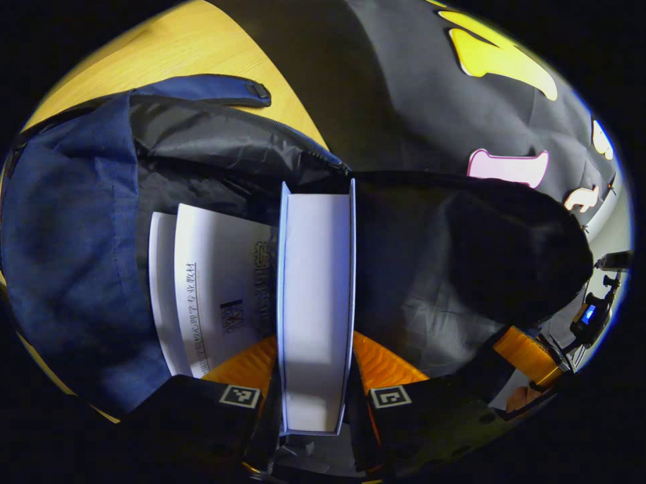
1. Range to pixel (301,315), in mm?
100 mm
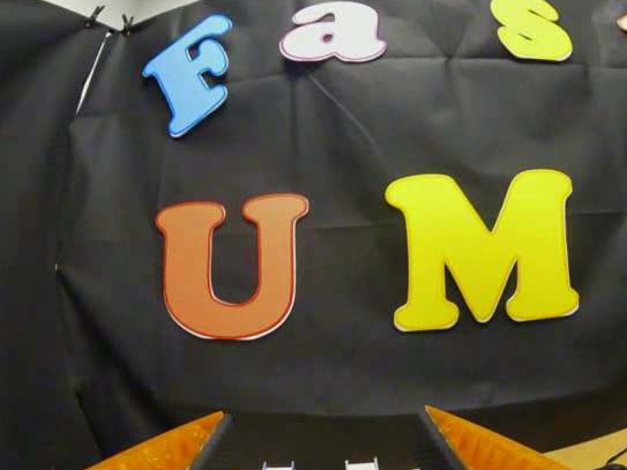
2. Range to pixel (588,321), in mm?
485 mm
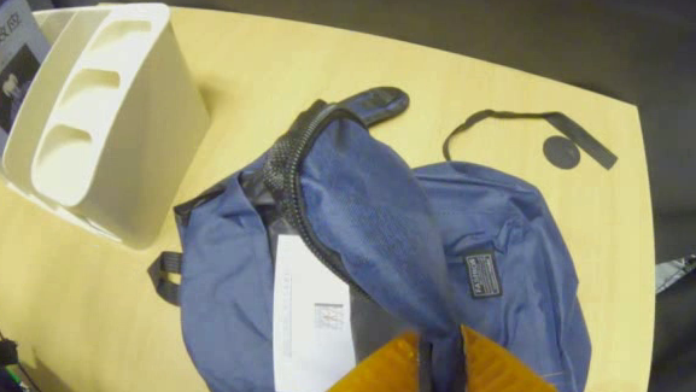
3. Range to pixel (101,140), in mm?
309 mm
